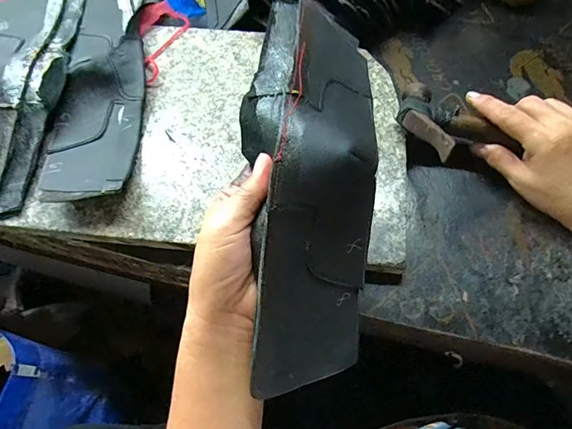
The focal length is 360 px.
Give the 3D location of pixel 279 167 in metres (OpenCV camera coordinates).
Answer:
(-0.004, -0.029, 0.223)

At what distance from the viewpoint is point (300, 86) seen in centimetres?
24.7

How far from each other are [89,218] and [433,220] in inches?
12.31

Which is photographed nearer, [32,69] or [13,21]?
[32,69]

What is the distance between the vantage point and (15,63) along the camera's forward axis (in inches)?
14.60

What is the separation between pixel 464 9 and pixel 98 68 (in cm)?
43.2

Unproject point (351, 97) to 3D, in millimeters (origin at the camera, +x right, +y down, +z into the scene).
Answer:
(52, -91, 285)

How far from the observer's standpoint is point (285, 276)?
0.233 metres

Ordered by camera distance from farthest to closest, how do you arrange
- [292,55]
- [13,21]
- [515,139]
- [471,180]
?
[13,21] > [471,180] > [515,139] > [292,55]

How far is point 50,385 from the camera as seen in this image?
395mm

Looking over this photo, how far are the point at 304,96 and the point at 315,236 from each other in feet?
0.308

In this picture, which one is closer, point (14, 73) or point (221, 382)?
point (221, 382)

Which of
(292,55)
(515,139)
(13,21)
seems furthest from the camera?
(13,21)

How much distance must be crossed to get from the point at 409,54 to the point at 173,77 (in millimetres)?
275

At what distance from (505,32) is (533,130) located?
214 mm

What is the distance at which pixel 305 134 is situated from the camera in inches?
8.95

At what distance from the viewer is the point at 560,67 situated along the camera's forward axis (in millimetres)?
407

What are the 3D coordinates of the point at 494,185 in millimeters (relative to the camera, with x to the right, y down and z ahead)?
(203, -28, 344)

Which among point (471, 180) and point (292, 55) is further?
point (471, 180)

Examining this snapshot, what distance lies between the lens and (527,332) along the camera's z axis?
280mm

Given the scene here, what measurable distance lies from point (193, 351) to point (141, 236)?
13.0 cm

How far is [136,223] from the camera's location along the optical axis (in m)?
0.330

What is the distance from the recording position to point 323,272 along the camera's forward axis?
0.247 meters
